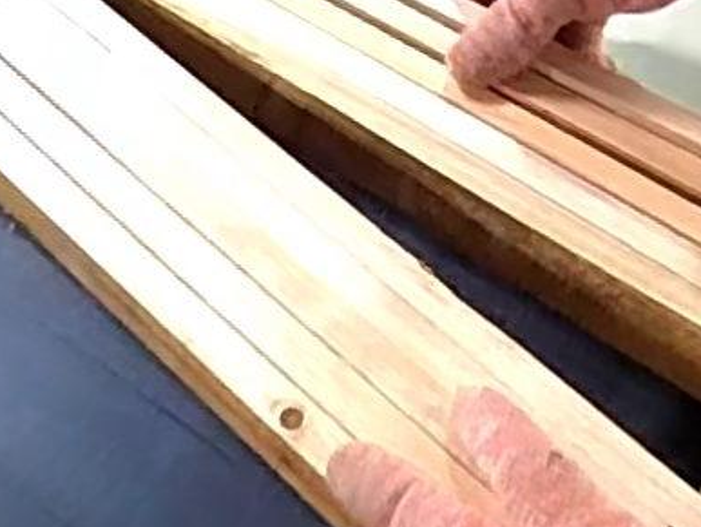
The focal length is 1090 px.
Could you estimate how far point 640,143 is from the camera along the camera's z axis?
0.46m

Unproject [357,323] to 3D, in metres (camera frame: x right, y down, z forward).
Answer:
(0.003, 0.023, 0.421)

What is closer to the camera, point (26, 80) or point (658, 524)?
point (658, 524)

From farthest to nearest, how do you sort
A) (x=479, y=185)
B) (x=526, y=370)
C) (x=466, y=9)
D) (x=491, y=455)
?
(x=466, y=9) → (x=479, y=185) → (x=526, y=370) → (x=491, y=455)

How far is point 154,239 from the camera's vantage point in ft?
1.47

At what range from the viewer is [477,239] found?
0.48 meters

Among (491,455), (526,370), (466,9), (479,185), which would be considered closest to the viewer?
(491,455)

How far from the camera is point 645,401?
44.4cm

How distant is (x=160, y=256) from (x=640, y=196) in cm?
19.9

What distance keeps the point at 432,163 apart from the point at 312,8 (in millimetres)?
109

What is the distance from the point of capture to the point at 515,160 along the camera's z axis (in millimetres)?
461

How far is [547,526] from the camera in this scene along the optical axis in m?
0.34

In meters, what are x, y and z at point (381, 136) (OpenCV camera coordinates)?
(0.013, -0.055, 0.475)

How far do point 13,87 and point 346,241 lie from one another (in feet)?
0.57

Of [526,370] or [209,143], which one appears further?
[209,143]

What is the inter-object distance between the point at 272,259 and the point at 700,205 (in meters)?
0.18

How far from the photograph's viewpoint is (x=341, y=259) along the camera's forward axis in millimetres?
436

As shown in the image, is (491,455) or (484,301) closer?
(491,455)

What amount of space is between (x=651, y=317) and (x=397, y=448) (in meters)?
0.12

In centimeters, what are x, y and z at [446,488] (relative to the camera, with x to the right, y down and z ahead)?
(3.3, 7.7, 37.8)

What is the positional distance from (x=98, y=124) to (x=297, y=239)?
0.362 ft

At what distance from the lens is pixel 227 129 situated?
0.48 m

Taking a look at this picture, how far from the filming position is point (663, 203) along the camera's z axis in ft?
1.47
